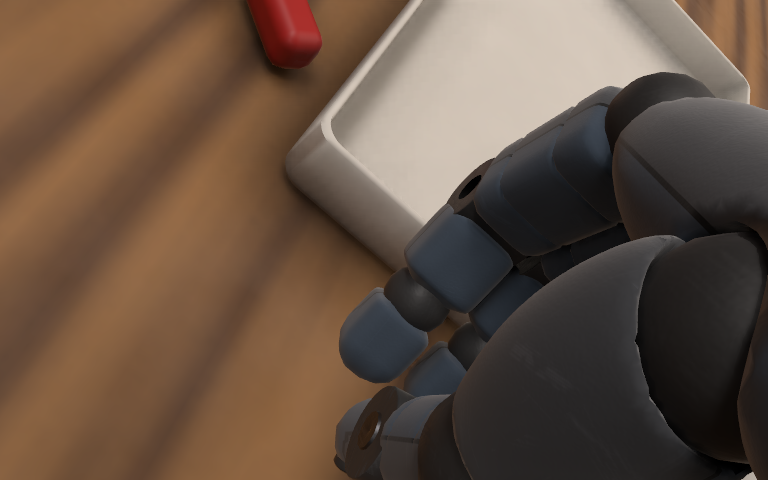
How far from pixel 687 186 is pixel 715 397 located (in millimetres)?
27

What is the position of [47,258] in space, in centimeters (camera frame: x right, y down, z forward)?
(-8.5, 0.5, 18.2)

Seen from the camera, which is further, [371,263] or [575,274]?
[371,263]

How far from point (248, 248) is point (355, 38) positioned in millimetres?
115

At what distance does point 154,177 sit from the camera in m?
0.210

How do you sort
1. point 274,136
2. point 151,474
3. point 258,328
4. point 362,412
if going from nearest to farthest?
point 362,412 → point 151,474 → point 258,328 → point 274,136

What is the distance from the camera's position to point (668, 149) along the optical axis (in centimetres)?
9.0

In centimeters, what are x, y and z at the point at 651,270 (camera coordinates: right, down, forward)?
(2.8, 0.3, 7.6)

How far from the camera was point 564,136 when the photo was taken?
0.120 meters

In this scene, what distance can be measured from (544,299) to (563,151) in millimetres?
44

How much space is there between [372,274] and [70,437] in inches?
4.25

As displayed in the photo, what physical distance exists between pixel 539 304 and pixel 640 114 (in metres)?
0.040

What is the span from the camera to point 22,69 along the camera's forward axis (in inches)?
7.88

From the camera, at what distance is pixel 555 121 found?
0.130 m

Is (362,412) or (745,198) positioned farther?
(362,412)

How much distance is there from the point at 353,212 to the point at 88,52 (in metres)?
0.093

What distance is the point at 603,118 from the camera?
0.384 ft

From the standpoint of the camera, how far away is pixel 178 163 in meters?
0.217

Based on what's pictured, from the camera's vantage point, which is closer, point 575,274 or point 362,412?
point 575,274

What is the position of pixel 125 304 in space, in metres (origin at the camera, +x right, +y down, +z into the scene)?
(-0.068, 0.017, 0.189)

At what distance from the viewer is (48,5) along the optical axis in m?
0.214

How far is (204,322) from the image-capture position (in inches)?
7.86

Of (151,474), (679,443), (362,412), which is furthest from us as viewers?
(151,474)
